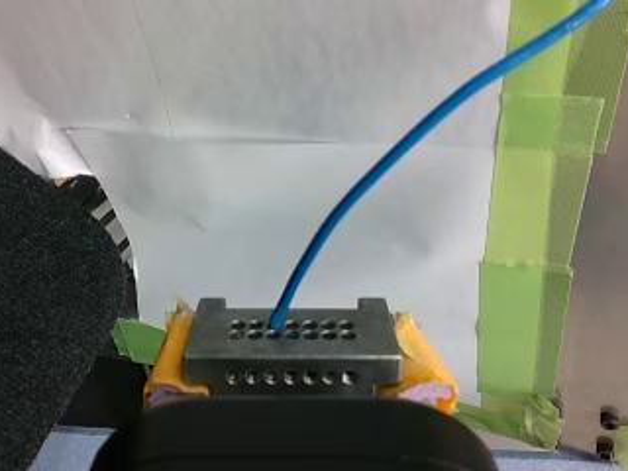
- Depth estimate for pixel (136,75), please.
a: 197 mm
b: 337 mm
- b: 337 mm
- How far away does pixel (260,171) sit from the point where this was shot?
a: 342 mm
b: 229 mm
- a: 342 mm
- Give me the depth of pixel (552,309).
a: 535 mm
b: 318 mm
- b: 318 mm
- Which is farther out, pixel (462,73) or pixel (130,191)?
a: pixel (130,191)
b: pixel (462,73)
- a: pixel (130,191)
- Depth reading at pixel (452,189)?
a: 1296 mm
b: 293 mm
c: 139 mm
d: 616 mm
- b: 293 mm
- What is the direct line distance between pixel (552,309) and pixel (260,171)?
a: 175 mm
b: 253 mm
- a: 175 mm
